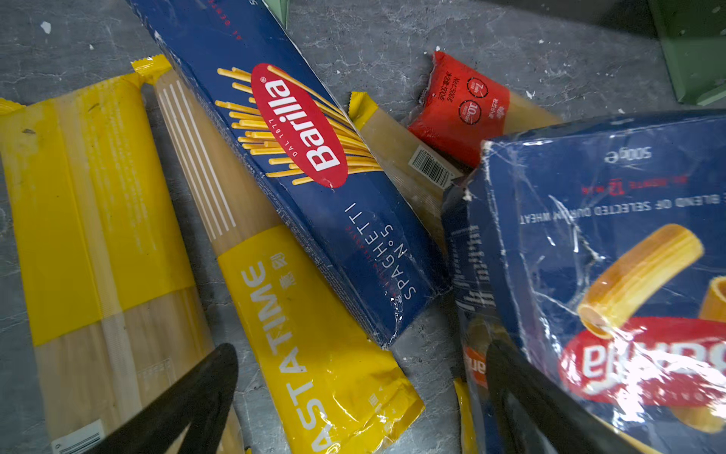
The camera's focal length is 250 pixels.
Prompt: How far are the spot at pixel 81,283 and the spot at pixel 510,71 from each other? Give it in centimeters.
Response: 39.6

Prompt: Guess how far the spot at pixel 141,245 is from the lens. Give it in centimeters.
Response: 15.5

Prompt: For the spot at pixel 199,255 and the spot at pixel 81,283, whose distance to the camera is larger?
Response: spot at pixel 199,255

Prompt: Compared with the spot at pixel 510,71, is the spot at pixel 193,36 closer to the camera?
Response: yes

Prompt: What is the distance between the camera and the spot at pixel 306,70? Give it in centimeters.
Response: 16.6

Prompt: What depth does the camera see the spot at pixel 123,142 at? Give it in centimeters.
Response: 16.5

